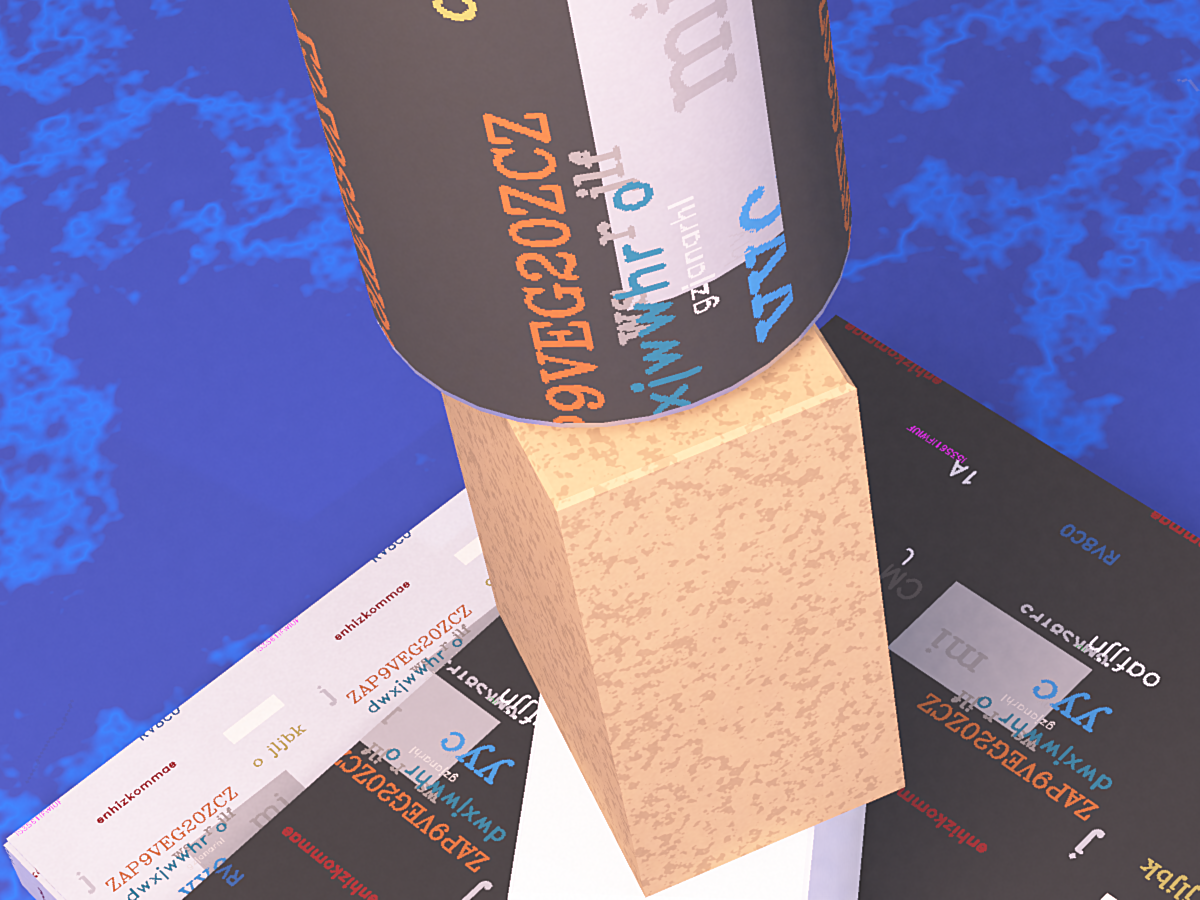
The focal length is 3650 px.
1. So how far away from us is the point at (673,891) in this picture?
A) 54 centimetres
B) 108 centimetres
A)
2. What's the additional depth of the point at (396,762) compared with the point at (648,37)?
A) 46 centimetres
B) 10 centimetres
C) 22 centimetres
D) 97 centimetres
C)
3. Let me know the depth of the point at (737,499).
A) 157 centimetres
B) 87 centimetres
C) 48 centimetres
C)
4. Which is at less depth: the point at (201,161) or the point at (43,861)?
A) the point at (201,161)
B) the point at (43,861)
B)
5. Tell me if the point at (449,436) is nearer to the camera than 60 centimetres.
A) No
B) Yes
A)
